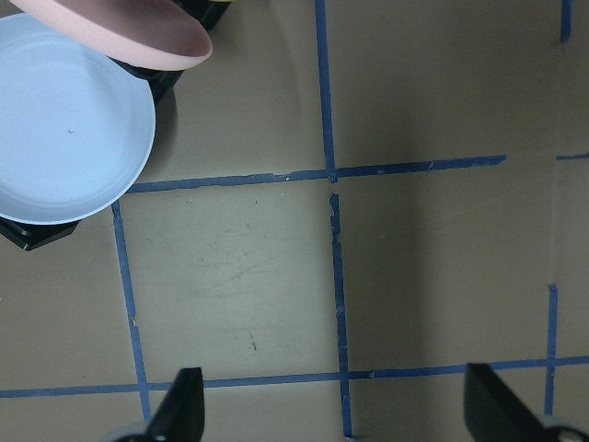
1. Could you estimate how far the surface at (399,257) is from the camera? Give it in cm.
47.7 cm
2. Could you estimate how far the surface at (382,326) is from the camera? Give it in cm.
49.3 cm
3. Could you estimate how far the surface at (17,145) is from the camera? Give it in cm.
43.3 cm
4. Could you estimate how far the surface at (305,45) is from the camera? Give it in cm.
43.6 cm
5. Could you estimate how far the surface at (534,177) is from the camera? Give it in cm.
45.6 cm
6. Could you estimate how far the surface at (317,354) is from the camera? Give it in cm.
50.0 cm
